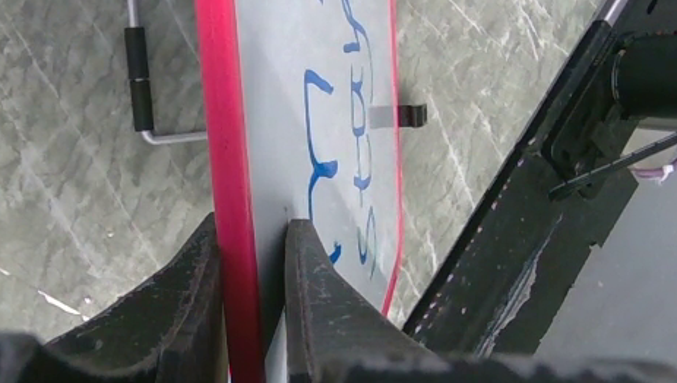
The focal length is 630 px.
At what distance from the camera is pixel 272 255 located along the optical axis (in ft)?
0.419

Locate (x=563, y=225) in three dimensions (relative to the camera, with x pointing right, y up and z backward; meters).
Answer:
(0.173, -0.026, -0.505)

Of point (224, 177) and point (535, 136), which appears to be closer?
point (224, 177)

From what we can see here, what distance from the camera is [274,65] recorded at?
0.440 ft

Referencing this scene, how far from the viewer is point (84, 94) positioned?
30.5 cm

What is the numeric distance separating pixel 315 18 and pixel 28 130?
0.190 m

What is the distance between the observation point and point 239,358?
0.117 meters

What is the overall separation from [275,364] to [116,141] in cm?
22.7

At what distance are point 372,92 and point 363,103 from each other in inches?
0.93

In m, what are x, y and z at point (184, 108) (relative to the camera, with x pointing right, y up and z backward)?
(-0.083, 0.045, -0.333)

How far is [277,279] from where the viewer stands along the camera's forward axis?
0.130 meters

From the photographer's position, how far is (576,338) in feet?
1.768

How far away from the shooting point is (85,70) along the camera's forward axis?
0.304 metres

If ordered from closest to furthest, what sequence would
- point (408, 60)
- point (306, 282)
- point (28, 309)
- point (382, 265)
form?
point (306, 282), point (382, 265), point (28, 309), point (408, 60)

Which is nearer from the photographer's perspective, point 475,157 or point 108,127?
point 108,127

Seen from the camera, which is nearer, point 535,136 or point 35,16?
point 35,16

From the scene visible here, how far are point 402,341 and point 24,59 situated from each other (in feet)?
0.895

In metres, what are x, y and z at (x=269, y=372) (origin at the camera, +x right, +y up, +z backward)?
(-0.013, -0.034, -0.121)

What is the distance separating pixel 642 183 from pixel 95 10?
0.461 meters

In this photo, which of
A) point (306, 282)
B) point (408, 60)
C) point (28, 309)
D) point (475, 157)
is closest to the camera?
point (306, 282)

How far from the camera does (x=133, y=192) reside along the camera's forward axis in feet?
1.073

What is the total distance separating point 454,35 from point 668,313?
1.179 feet

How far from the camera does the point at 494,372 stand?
0.116 ft
